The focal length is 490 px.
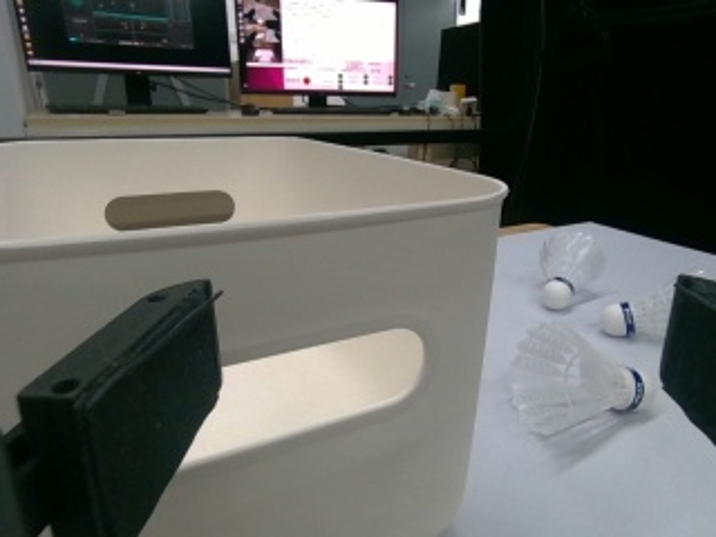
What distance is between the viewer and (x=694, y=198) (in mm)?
1209

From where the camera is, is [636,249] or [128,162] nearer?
[128,162]

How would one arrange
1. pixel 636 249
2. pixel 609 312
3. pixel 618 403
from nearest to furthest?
1. pixel 618 403
2. pixel 609 312
3. pixel 636 249

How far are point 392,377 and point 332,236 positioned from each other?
16.3 centimetres

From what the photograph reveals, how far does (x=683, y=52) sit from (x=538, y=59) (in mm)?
387

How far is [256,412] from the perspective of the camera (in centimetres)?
28.4

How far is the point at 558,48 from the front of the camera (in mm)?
1440

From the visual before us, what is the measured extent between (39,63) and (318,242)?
5.854ft

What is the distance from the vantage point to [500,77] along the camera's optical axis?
1511 mm

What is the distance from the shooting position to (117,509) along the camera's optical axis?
64mm

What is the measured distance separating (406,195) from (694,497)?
200 mm

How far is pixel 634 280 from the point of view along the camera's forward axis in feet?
1.621

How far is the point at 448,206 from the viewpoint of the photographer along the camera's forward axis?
13.6cm

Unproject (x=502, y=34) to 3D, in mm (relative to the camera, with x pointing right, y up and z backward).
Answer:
(446, 721, -1464)

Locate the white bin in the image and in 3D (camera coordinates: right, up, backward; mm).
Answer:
(363, 211), at (2, 15, -126)

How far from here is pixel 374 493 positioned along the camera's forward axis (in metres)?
0.165

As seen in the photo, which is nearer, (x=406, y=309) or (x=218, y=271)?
(x=218, y=271)

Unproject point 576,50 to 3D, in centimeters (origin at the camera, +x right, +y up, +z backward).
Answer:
(67.5, 67.5, -145.2)
